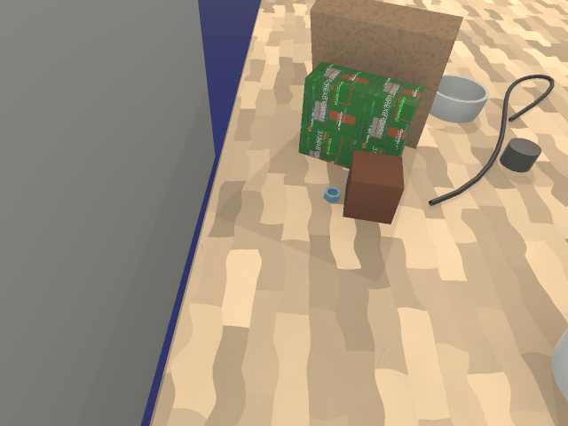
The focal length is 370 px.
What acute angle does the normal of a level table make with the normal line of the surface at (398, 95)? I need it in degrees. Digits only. 0
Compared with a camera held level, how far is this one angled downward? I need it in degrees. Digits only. 46
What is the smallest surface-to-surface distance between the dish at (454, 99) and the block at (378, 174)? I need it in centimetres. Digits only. 15
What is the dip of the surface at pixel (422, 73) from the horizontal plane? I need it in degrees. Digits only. 71
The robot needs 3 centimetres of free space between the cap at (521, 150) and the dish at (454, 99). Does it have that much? Yes
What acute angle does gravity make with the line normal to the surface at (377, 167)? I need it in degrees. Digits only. 0
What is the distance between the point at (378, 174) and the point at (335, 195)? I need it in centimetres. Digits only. 4
